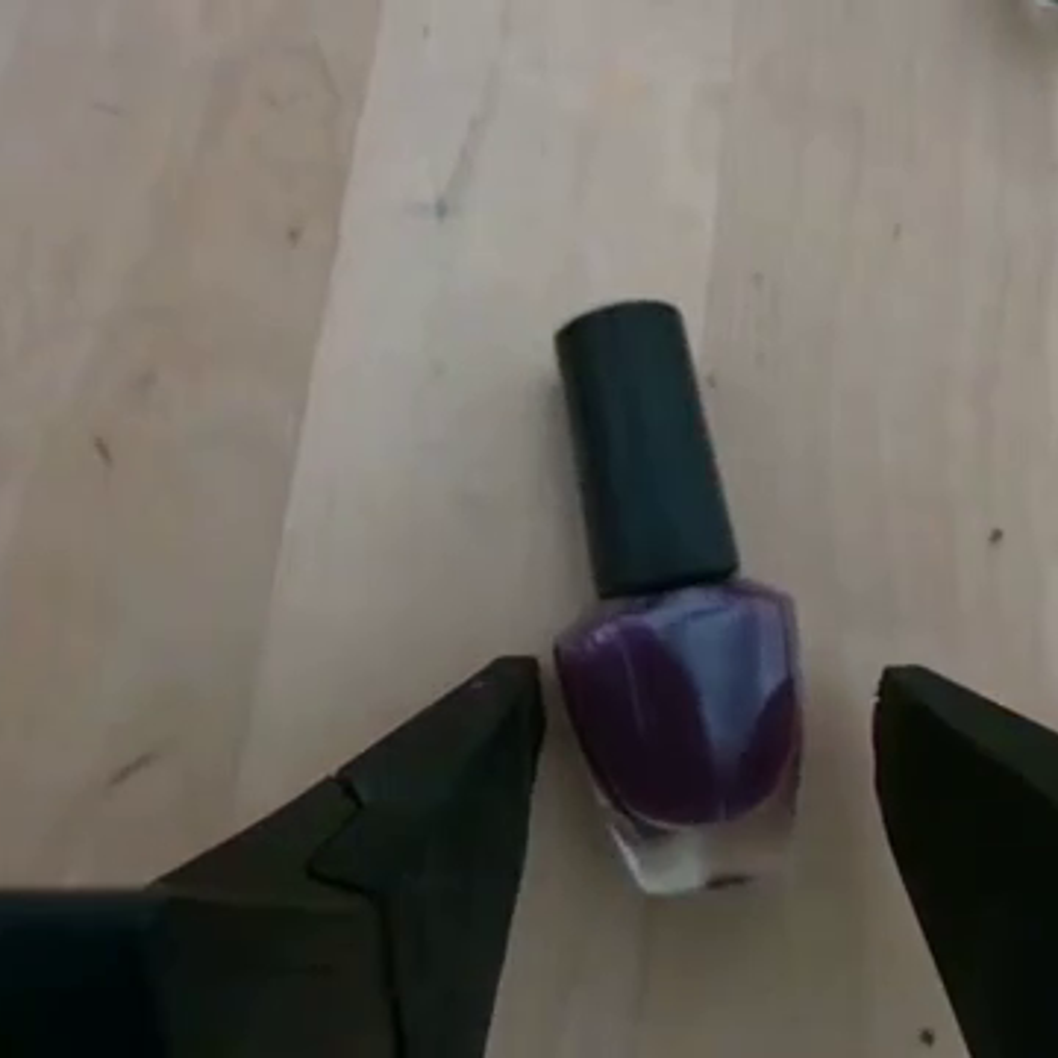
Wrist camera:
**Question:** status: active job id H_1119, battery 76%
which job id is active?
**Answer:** The active job id is H_1119.

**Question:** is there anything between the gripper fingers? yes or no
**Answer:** Yes, there is.

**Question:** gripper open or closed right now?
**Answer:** It's open.

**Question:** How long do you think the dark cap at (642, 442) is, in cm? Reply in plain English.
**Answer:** Somewhere around 3.2 cm.

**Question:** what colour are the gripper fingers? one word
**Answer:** Black

